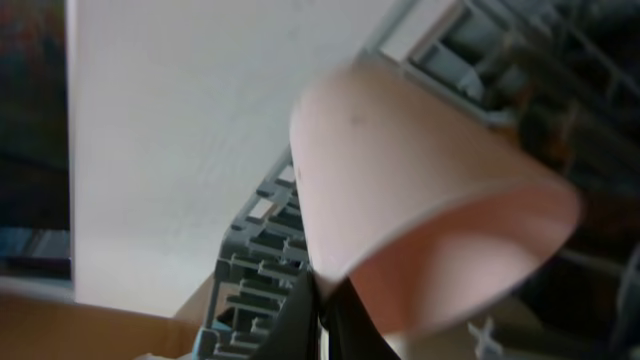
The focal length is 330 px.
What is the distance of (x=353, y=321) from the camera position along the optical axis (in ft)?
0.209

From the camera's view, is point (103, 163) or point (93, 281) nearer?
point (103, 163)

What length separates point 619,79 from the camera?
0.561ft

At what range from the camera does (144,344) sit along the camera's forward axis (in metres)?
1.244

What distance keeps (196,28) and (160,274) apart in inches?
32.13

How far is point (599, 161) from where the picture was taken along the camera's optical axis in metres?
0.165

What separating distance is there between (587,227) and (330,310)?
161mm

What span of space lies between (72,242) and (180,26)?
74.0 centimetres

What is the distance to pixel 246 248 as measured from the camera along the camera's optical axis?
1.587 feet

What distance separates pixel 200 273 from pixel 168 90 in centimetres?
65.3

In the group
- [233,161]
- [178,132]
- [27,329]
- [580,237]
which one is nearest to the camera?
[580,237]

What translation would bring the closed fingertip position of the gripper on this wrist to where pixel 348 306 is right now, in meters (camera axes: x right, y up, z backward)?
(0.007, 0.007, 0.025)

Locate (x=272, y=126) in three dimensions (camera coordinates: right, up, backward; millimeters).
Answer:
(-67, 78, -490)

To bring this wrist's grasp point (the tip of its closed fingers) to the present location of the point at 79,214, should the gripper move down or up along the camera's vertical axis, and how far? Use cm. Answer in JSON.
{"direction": "down", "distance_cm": 4.6}

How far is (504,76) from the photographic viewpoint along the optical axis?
232mm

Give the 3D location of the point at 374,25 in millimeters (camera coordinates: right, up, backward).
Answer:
(65, 174, -367)

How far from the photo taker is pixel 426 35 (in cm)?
25.0

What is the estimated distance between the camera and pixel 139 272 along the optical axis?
3.145 ft

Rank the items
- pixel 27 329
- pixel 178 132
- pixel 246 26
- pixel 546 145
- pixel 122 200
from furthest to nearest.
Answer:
pixel 27 329 > pixel 122 200 > pixel 178 132 > pixel 246 26 > pixel 546 145

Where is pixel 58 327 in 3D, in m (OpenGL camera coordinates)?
(-0.941, -0.542, -1.170)

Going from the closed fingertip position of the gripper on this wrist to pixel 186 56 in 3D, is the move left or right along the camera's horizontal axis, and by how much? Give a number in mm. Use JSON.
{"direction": "left", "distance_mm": 164}

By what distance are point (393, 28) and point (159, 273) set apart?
3.180 ft

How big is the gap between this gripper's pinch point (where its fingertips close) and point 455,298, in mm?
66

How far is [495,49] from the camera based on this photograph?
247 mm

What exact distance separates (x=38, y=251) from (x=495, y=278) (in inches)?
50.31

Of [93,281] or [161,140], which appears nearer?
[161,140]

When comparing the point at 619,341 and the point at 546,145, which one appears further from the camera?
the point at 546,145
